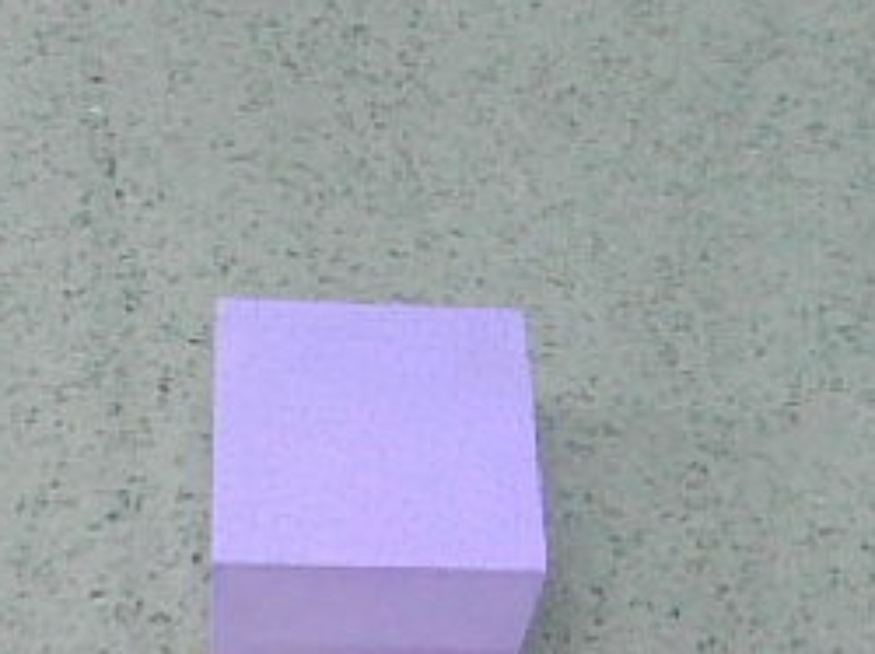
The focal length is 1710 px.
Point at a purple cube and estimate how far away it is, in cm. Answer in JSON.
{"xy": [383, 550], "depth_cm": 30.5}
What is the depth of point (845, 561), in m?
0.384
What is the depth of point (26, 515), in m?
0.375
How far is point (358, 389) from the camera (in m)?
0.323
